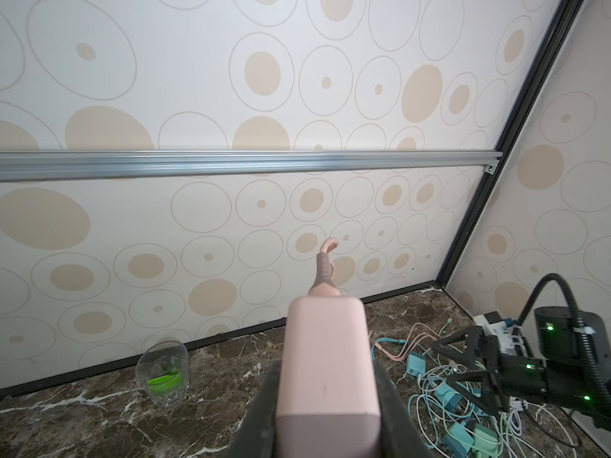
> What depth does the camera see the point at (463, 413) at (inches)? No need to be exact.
21 inches
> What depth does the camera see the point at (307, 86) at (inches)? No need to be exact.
18 inches
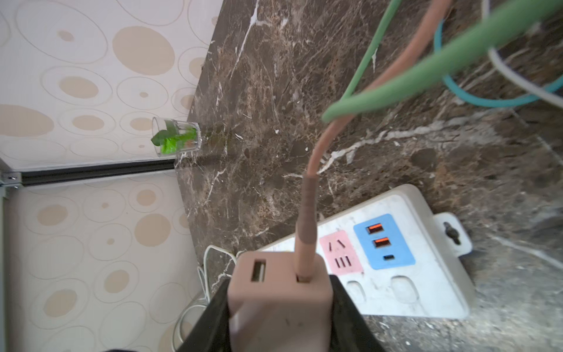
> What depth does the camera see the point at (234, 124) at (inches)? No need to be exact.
14 inches
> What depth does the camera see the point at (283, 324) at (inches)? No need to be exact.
3 inches
